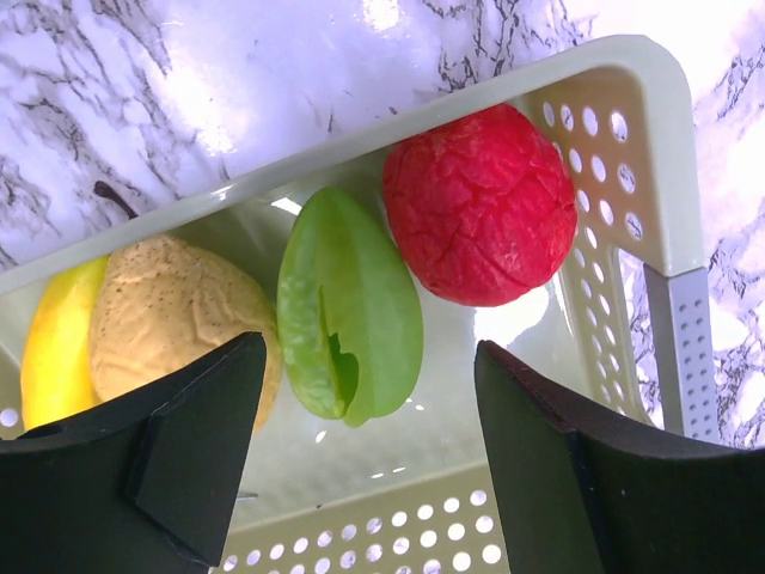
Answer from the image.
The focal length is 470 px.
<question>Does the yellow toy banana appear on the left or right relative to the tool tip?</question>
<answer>left</answer>
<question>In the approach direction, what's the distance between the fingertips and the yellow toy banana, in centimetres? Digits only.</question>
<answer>0.7</answer>
